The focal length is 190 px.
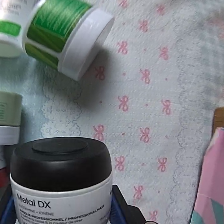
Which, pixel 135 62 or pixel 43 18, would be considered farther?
pixel 135 62

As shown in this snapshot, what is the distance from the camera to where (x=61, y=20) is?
137 millimetres

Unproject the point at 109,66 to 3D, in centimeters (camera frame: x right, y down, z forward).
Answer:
(-0.1, -5.0, 20.9)

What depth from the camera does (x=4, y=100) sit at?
0.472ft

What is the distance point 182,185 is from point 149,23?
0.200 meters

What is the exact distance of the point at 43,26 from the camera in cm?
13.6

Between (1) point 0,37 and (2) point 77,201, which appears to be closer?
(2) point 77,201

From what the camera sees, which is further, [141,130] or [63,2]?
[141,130]

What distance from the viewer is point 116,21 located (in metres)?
0.218

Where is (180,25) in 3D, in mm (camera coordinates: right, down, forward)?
(102, -120, 236)

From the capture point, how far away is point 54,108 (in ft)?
0.632

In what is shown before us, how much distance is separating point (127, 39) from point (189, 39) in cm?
9.3

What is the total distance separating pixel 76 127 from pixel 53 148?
10.3cm

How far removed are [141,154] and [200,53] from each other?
161 mm

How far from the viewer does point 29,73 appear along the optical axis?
19.1 centimetres

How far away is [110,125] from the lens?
0.665 ft

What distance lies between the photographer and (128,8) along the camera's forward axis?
0.733 ft
